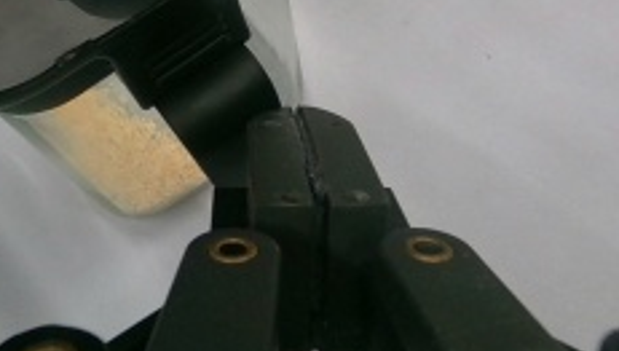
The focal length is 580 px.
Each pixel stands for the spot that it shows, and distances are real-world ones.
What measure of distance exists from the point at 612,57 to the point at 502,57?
2.9cm

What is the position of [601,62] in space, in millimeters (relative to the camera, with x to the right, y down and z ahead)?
(83, -33, 173)

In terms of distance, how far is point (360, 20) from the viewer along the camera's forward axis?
0.618ft

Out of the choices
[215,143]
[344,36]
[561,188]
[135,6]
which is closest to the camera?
[135,6]

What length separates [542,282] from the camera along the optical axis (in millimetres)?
151

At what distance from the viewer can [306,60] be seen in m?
0.184

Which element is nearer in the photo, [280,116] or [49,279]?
[280,116]

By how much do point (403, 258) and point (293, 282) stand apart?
1.6cm

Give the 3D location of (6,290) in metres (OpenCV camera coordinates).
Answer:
(-0.089, 0.034, 0.165)

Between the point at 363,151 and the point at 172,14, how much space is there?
0.035 metres

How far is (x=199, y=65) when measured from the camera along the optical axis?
0.289 ft

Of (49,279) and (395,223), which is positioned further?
(49,279)

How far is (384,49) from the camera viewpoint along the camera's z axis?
18.3 centimetres

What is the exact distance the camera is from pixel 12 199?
177 millimetres

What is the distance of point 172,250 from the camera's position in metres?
0.164

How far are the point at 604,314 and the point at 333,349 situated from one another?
92 millimetres

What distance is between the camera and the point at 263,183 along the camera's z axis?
0.080 meters

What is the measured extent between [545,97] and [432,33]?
3.8 centimetres

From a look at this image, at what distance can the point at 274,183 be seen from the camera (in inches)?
3.14

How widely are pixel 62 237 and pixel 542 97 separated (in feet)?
0.477

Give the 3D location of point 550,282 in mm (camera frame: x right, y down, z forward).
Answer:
(58, 26, 151)

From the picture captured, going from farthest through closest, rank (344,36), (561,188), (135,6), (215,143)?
(344,36) > (561,188) > (215,143) > (135,6)

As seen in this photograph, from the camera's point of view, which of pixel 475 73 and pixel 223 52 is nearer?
pixel 223 52
